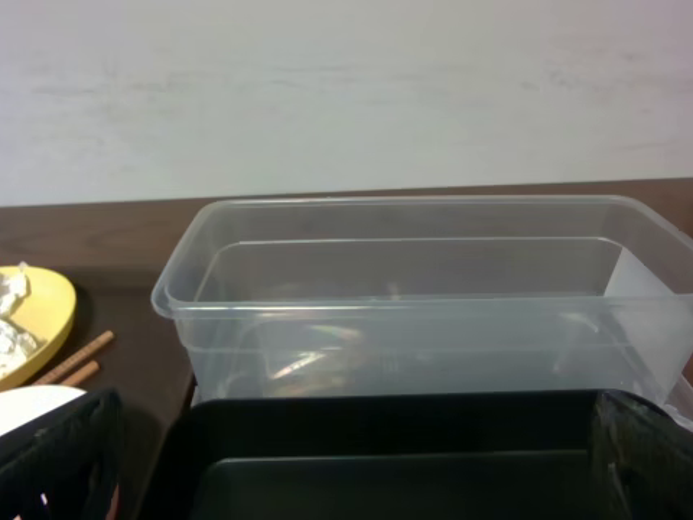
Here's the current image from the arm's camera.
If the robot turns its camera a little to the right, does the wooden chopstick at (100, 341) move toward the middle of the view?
No.
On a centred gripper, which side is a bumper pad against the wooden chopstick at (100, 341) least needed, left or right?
Right.
